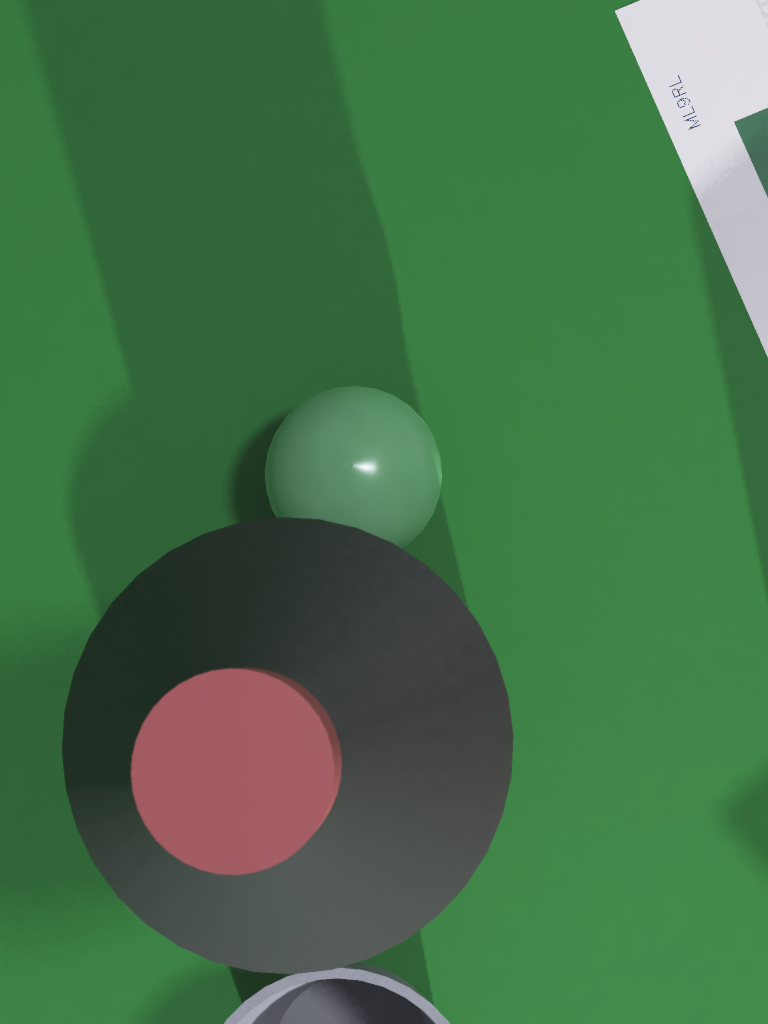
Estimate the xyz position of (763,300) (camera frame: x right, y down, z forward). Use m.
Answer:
(0.128, -0.071, 0.558)

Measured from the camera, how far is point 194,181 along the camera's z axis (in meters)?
0.57

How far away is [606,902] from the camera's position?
543 mm

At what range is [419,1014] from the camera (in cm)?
53.8

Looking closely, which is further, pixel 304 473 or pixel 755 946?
pixel 755 946

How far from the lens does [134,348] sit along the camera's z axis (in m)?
0.57

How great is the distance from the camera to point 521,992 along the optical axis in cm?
54.2

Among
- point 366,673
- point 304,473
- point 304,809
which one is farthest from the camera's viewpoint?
point 304,473

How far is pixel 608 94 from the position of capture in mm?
566

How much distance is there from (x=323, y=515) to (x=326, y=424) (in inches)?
1.10

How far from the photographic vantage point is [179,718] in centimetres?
24.3

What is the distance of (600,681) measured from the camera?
54.9 centimetres

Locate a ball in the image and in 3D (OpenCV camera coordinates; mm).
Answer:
(356, 464), at (-8, -14, 502)

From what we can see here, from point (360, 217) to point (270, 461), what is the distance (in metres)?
0.10

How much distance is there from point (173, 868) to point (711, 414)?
0.32 meters

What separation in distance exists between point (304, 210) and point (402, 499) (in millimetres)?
121

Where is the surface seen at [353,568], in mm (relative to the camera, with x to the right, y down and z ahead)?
(-6, 11, 308)

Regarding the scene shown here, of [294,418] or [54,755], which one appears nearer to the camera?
[294,418]
